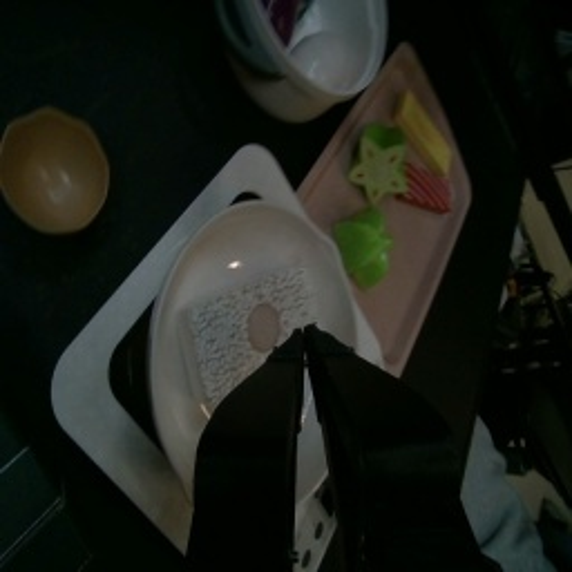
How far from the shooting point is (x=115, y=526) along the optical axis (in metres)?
0.156

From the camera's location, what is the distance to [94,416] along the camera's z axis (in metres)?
0.143

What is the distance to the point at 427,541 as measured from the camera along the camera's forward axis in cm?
6.6

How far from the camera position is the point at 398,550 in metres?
0.065

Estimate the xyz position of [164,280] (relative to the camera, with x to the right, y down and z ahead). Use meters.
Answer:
(-0.053, -0.003, 0.159)

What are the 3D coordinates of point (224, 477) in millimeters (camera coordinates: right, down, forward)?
(-11, 29, 71)

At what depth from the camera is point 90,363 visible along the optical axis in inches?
5.61

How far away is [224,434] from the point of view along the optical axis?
76 mm

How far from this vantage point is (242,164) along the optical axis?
185mm

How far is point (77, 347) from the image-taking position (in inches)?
5.52

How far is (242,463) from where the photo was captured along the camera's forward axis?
7.1cm

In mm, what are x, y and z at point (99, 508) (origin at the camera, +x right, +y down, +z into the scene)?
(-80, 73, 152)
